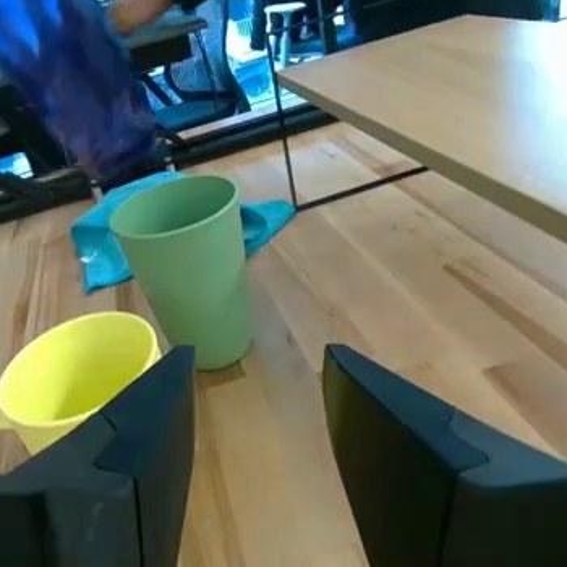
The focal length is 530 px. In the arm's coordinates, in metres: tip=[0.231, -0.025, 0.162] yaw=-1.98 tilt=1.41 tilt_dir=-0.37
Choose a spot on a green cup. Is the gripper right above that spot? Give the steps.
Green cup: pixel (187, 276)
Where the gripper would land: below the image
Error right in the image ≈ -0.050 m
Error up in the image ≈ 0.198 m
Image right, in the arm's axes = (cos(yaw), sin(yaw)) = (cos(-1.98), sin(-1.98)) = (-0.398, -0.917)
Image up, in the arm's axes = (-sin(yaw), cos(yaw)) = (0.917, -0.398)
Move = error right * image right + error up * image up = -0.050 * (-0.398, -0.917) + 0.198 * (0.917, -0.398) = (0.201, -0.033) m
Goal = tip + move = (0.231, -0.025) + (0.201, -0.033) = (0.432, -0.058) m
Distance to move = sqrt(0.201^2 + (-0.033)^2) = 0.204 m
Lined up (within 0.02 m)? 0.204 >= 0.02, so no
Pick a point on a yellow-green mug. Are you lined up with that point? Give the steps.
Yellow-green mug: pixel (80, 363)
Where the gripper would land: below the image
Error right in the image ≈ -0.121 m
Error up in the image ≈ 0.163 m
Image right, in the arm's axes = (cos(yaw), sin(yaw)) = (cos(-1.98), sin(-1.98)) = (-0.398, -0.917)
Image up, in the arm's axes = (-sin(yaw), cos(yaw)) = (0.917, -0.398)
Move = error right * image right + error up * image up = -0.121 * (-0.398, -0.917) + 0.163 * (0.917, -0.398) = (0.198, 0.046) m
Goal = tip + move = (0.231, -0.025) + (0.198, 0.046) = (0.429, 0.021) m
Distance to move = sqrt(0.198^2 + 0.046^2) = 0.203 m
Lined up (within 0.02 m)? 0.203 >= 0.02, so no
